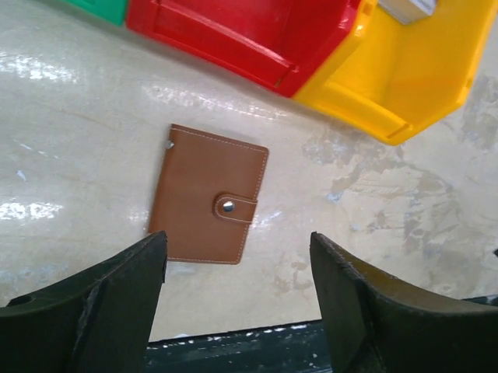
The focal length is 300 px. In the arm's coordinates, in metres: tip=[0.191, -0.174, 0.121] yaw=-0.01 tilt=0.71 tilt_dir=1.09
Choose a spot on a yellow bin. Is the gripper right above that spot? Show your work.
Yellow bin: pixel (394, 77)
Spot straight below the gripper: (196, 195)
Error right in the image ≈ 0.193 m
Error up in the image ≈ 0.100 m
Image right, in the arm's axes = (cos(yaw), sin(yaw)) = (cos(-0.01), sin(-0.01)) = (1.000, -0.010)
Image up, in the arm's axes = (-sin(yaw), cos(yaw)) = (0.010, 1.000)
Move = error right · image right + error up · image up = 0.193 · (1.000, -0.010) + 0.100 · (0.010, 1.000) = (0.194, 0.098) m
Goal = tip + move = (0.191, -0.174) + (0.194, 0.098) = (0.385, -0.076) m
Distance to move = √(0.194² + 0.098²) = 0.217 m
Lined up (within 0.02 m)? 0.217 ≥ 0.02, so no
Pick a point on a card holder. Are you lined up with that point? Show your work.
Card holder: pixel (212, 172)
Spot straight below the gripper: (196, 195)
Error right in the image ≈ 0.013 m
Error up in the image ≈ 0.017 m
Image right, in the arm's axes = (cos(yaw), sin(yaw)) = (cos(-0.01), sin(-0.01)) = (1.000, -0.010)
Image up, in the arm's axes = (-sin(yaw), cos(yaw)) = (0.010, 1.000)
Move = error right · image right + error up · image up = 0.013 · (1.000, -0.010) + 0.017 · (0.010, 1.000) = (0.013, 0.017) m
Goal = tip + move = (0.191, -0.174) + (0.013, 0.017) = (0.204, -0.157) m
Distance to move = √(0.013² + 0.017²) = 0.021 m
Lined up (within 0.02 m)? 0.021 ≥ 0.02, so no
